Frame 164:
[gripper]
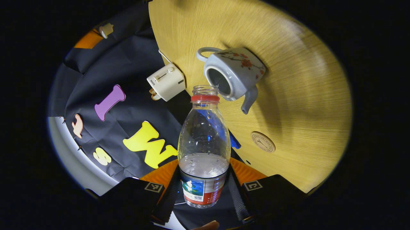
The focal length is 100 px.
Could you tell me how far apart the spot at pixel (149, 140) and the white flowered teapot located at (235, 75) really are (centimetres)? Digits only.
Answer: 66.5
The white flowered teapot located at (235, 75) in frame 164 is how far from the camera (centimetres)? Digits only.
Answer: 10.6
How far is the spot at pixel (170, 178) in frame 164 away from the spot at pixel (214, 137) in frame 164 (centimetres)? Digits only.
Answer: 6.8
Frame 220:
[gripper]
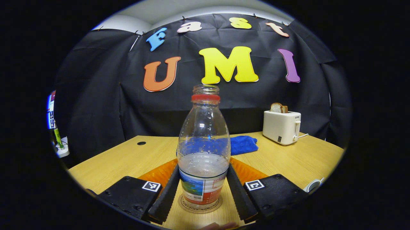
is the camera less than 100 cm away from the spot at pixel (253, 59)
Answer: Yep
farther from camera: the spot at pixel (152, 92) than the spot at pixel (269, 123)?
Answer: Yep
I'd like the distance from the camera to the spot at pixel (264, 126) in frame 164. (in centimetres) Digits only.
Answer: 25.5
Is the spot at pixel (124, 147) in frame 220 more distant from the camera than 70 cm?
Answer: Nope
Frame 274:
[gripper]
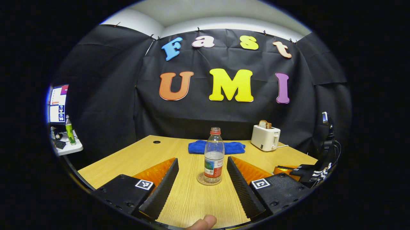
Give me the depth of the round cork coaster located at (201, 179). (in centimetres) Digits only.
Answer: 28.6
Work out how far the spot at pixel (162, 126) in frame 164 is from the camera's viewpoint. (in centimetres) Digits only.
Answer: 59.7
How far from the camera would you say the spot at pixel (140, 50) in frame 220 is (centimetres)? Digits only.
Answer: 58.5
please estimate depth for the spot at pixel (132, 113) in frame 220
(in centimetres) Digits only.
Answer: 60.0
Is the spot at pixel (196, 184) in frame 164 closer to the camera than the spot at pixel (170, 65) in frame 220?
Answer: Yep
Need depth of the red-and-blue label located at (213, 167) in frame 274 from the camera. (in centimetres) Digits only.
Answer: 25.7
